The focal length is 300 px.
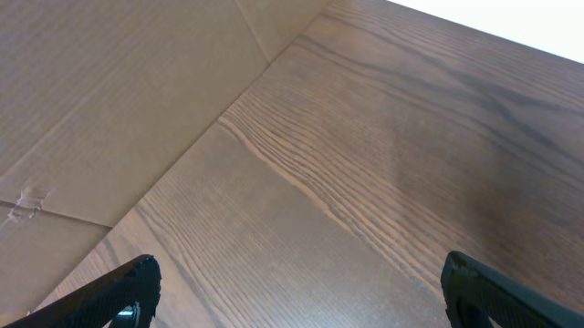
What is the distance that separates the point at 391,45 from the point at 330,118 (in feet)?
0.520

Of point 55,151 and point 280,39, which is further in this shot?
point 280,39

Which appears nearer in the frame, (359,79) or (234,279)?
(234,279)

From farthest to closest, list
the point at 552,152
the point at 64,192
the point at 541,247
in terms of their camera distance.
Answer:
the point at 64,192 > the point at 552,152 > the point at 541,247

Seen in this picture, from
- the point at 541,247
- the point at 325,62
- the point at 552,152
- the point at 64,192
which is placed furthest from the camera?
the point at 325,62

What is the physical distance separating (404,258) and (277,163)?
0.681 feet

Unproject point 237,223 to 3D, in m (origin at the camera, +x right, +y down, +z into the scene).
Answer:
(-0.078, 0.082, 0.409)

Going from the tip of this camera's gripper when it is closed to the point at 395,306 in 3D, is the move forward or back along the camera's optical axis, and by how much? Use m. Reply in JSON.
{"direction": "forward", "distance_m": 0.223}

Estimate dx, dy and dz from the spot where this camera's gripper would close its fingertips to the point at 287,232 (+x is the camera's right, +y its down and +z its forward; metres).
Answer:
(-0.007, 0.055, 0.290)

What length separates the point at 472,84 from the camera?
0.400m

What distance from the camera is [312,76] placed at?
48.1cm

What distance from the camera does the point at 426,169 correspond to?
0.370m

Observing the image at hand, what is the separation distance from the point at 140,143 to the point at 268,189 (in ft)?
0.644

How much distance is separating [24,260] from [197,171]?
253 millimetres

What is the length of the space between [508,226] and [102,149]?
1.641 ft

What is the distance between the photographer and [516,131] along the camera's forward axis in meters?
0.358

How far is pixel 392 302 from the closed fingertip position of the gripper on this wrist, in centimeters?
27.6

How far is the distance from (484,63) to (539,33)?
83 millimetres

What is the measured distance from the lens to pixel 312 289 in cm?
34.8

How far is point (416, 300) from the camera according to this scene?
0.315 meters

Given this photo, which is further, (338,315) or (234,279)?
(234,279)

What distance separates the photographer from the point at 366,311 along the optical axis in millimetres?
324

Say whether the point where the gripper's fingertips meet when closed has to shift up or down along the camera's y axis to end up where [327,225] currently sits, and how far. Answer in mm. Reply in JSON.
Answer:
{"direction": "down", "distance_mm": 44}

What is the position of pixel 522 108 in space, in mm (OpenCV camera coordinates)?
(286, -69, 367)

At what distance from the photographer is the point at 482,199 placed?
33.8 cm

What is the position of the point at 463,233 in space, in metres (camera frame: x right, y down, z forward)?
(0.189, 0.078, 0.329)

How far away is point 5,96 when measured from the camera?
11.36 inches
